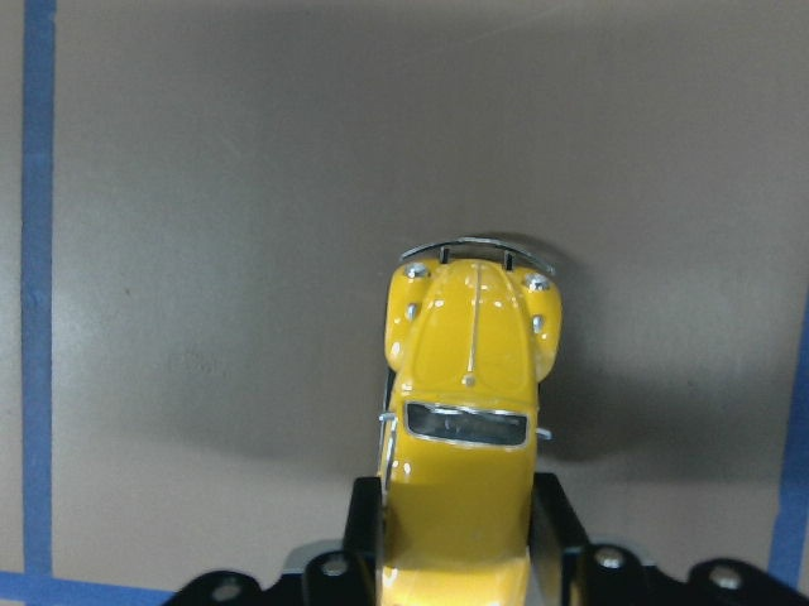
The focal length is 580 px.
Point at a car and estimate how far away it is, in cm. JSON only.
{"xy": [465, 429], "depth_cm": 14.3}
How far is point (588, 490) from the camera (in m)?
0.183
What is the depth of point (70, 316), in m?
0.187
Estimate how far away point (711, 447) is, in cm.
18.0
